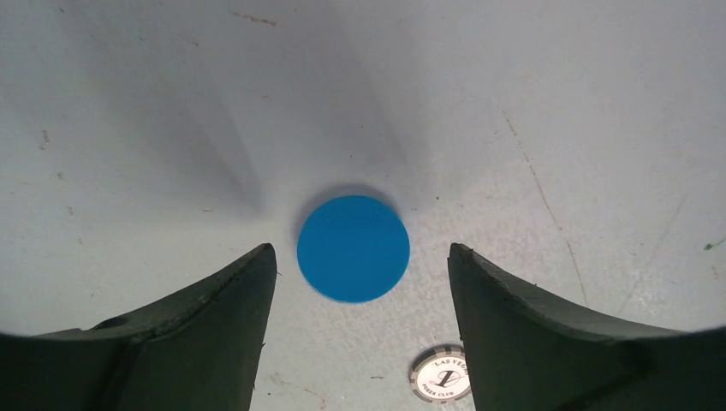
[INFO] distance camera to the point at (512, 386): 85 mm
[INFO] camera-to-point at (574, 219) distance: 173 mm
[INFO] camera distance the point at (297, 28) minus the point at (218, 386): 43 mm
